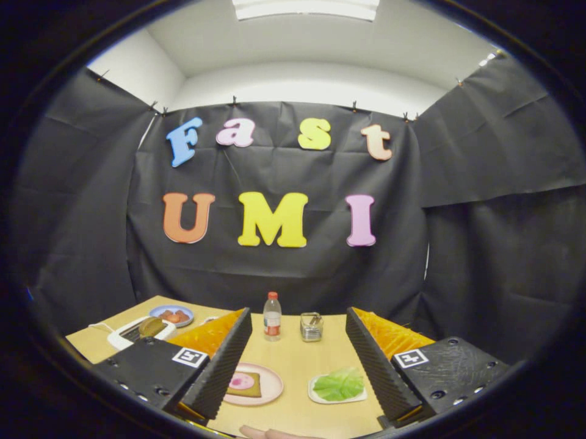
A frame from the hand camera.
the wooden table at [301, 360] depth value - 467 mm
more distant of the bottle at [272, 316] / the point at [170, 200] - the point at [170, 200]
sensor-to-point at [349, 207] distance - 1023 mm
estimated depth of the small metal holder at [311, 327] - 595 mm
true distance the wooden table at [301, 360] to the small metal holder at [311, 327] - 154 mm
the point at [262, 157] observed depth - 1024 mm
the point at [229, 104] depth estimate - 1034 mm
